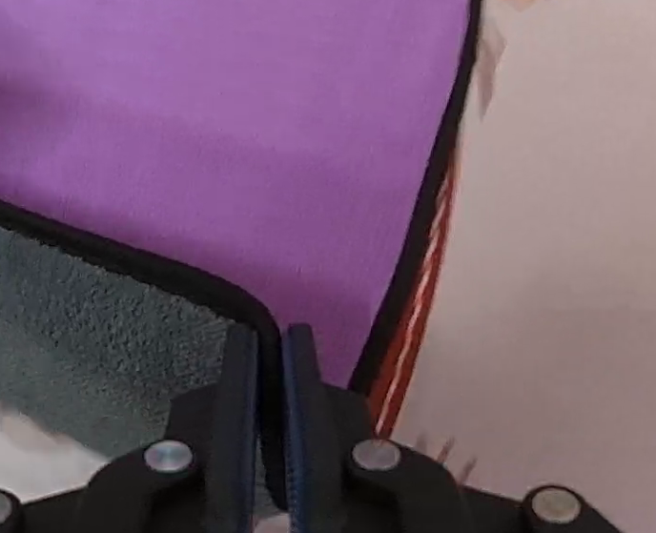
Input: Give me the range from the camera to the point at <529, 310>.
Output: ~20.4 cm
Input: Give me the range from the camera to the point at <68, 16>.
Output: ~24.3 cm
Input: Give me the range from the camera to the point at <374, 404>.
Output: ~19.1 cm
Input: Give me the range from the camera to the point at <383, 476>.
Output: ~7.9 cm
